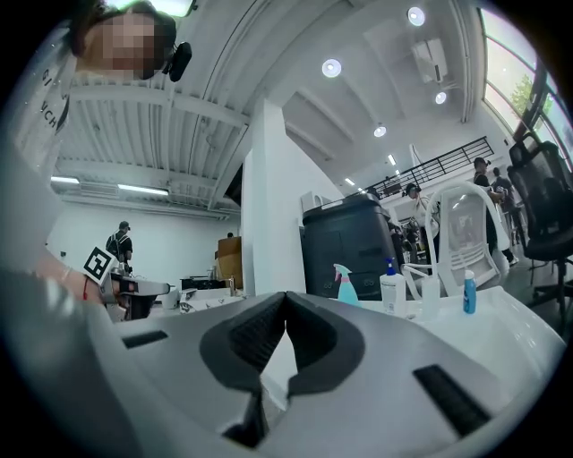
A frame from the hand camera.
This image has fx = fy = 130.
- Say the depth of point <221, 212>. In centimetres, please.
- Somewhere near 370.8 cm.
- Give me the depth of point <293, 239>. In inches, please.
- Roughly 32.6 in from the viewpoint.
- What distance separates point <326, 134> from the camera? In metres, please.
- 4.549 m.
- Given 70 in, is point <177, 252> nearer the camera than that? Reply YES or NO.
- NO.
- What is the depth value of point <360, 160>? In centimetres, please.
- I'd estimate 502.5 cm.
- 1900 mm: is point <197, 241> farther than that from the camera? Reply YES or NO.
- YES.
